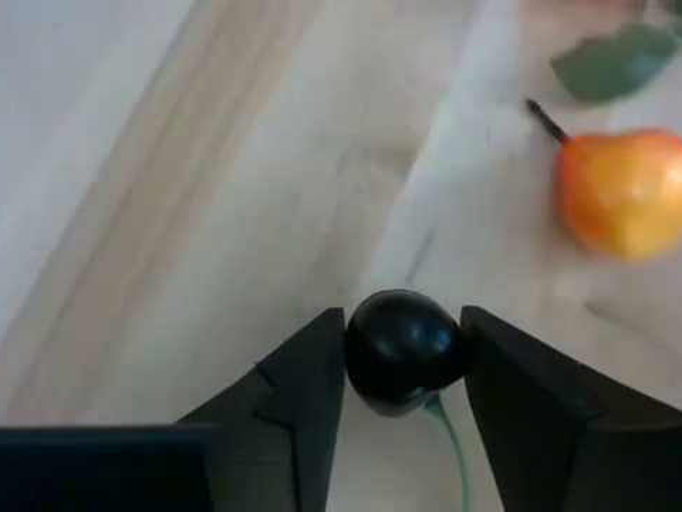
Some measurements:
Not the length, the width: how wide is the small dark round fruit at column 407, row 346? I'd say 25 millimetres.
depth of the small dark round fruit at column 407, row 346 92 millimetres.
